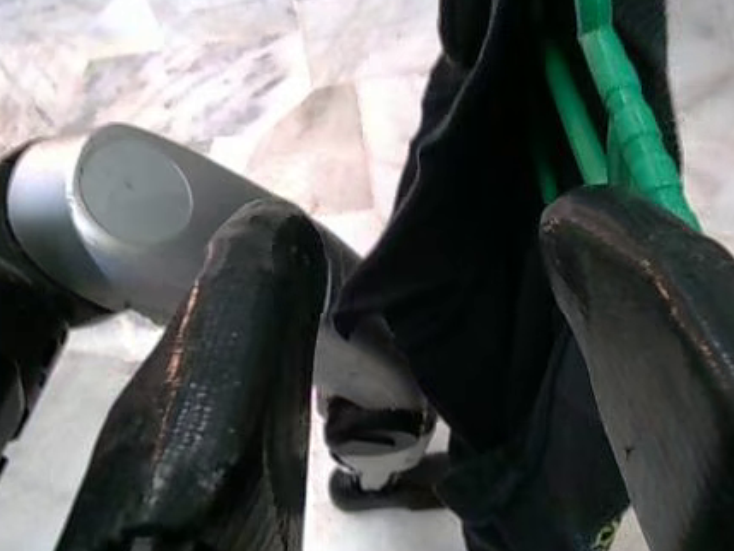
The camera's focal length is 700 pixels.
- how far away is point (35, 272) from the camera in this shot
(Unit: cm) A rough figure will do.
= 31
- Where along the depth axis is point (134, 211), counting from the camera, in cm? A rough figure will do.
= 31
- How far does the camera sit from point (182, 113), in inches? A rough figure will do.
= 50
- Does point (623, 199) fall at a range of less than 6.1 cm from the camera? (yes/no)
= no
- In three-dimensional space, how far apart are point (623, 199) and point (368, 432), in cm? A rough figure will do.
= 46
